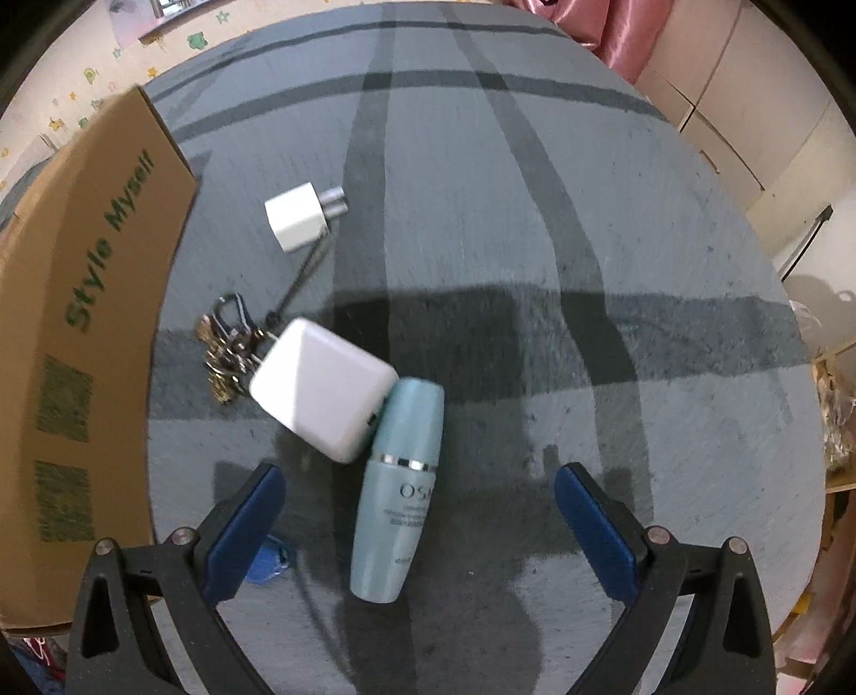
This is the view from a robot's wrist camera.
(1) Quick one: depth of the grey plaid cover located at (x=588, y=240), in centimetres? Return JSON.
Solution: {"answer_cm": 16.2}
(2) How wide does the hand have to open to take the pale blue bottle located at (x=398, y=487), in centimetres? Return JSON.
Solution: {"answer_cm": 2.5}
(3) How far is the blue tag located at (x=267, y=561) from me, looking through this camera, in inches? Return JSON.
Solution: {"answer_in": 4.3}
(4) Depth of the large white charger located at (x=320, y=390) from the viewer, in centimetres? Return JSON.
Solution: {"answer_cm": 11.9}
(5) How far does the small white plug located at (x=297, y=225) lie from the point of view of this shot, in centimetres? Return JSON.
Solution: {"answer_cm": 15.2}
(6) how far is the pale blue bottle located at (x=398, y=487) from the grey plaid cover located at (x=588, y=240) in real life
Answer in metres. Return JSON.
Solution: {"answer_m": 0.164}
